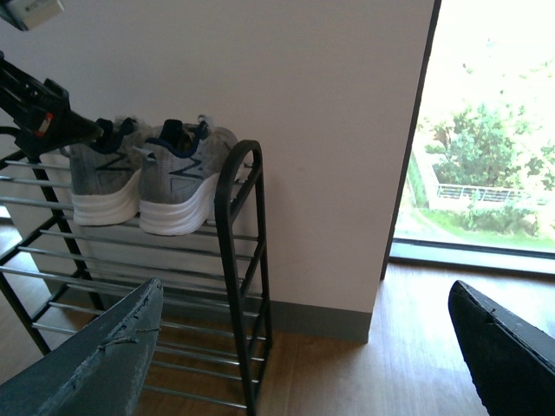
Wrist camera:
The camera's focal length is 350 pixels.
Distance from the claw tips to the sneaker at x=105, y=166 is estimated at 392 mm.
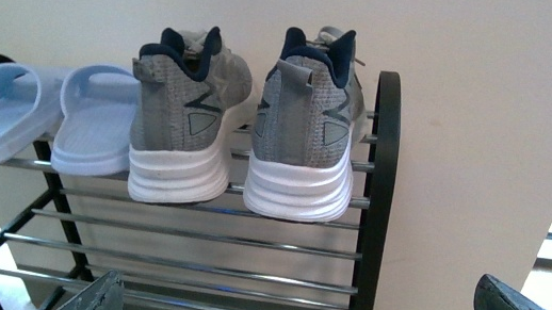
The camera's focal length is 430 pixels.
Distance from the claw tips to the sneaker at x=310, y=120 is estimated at 209 mm.
